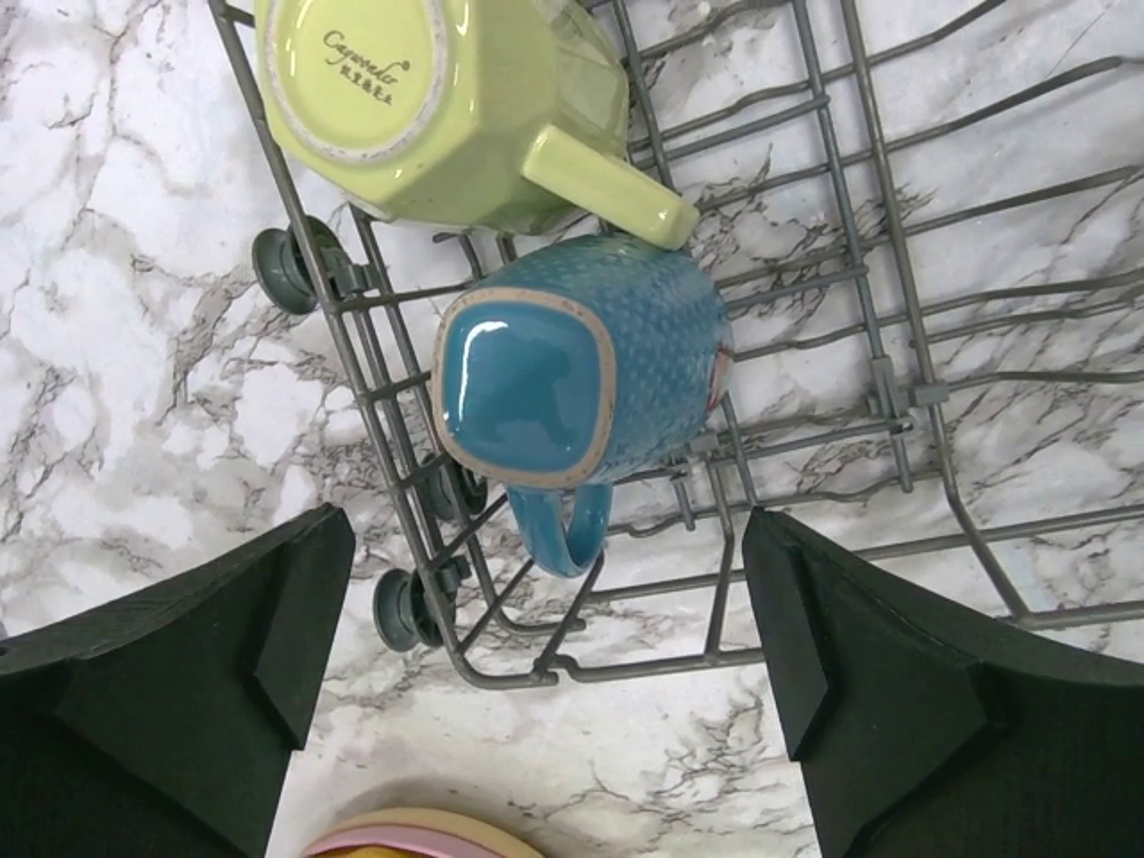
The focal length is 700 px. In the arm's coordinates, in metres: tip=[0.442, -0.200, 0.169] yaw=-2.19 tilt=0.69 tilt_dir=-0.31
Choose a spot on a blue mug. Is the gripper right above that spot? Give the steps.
Blue mug: at (581, 365)
Going straight down, the gripper lands at: (580, 487)
Offset right in the image ~ 0.001 m
Offset up in the image ~ 0.031 m
Image right, in the arm's axes = (cos(yaw), sin(yaw)) = (cos(-2.19), sin(-2.19)) = (-0.580, -0.814)
Image up, in the arm's axes = (-sin(yaw), cos(yaw)) = (0.814, -0.580)
Move = offset right * image right + offset up * image up = 0.001 * (-0.580, -0.814) + 0.031 * (0.814, -0.580) = (0.025, -0.019) m
New position = tip + move = (0.442, -0.200) + (0.025, -0.019) = (0.467, -0.219) m
Length of the move = sqrt(0.025**2 + (-0.019)**2) = 0.031 m
Lined up (within 0.02 m)? 0.031 >= 0.02, so no
